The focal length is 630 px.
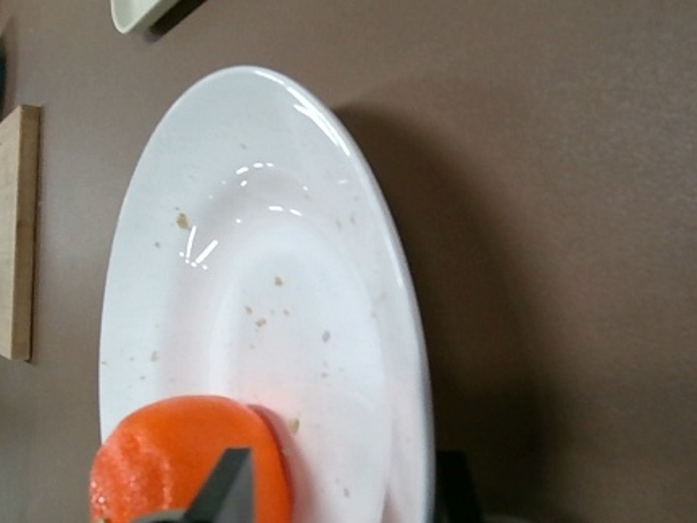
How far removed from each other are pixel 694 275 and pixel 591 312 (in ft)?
0.08

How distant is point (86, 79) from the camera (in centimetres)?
48.2

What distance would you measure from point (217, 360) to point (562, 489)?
0.17 metres

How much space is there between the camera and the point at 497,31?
0.16 m

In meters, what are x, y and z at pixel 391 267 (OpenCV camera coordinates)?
(0.010, 0.001, 0.143)

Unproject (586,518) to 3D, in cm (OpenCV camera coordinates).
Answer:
(5.4, 5.8, 13.8)

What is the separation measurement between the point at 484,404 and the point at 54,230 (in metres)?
0.48

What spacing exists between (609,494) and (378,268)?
0.242 ft

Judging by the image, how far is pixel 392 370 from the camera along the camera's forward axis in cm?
14.5

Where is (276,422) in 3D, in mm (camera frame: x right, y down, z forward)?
(-26, 60, 236)

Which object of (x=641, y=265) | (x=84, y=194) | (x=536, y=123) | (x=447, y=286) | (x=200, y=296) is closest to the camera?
(x=641, y=265)

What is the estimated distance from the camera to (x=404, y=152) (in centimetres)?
19.2

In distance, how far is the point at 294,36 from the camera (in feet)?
0.81

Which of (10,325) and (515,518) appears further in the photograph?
(10,325)

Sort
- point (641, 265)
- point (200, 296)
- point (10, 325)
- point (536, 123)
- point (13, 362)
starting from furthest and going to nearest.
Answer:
1. point (13, 362)
2. point (10, 325)
3. point (200, 296)
4. point (536, 123)
5. point (641, 265)

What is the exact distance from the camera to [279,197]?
22.8 cm

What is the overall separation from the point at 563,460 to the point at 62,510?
468mm

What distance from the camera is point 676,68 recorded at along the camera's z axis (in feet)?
0.41

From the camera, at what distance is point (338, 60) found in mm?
222

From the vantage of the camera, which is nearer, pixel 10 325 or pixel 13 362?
pixel 10 325

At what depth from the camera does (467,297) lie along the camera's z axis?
0.555 ft

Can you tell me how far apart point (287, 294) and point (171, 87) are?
0.565 feet
